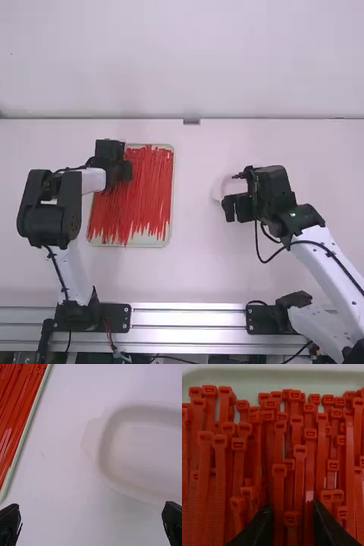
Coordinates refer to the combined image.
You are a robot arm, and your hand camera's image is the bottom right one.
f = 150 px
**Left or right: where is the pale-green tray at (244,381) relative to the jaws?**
Left

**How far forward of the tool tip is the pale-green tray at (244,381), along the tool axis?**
6.2 cm

